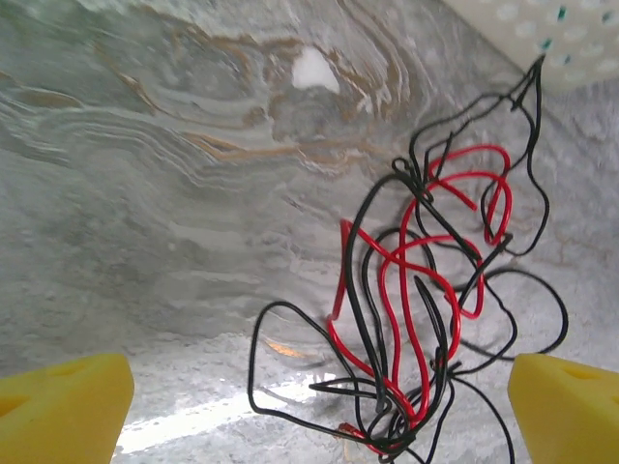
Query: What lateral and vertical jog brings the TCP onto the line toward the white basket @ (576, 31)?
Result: right by 11.8 centimetres, then up by 8.1 centimetres
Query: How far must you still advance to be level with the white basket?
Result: 12.9 centimetres
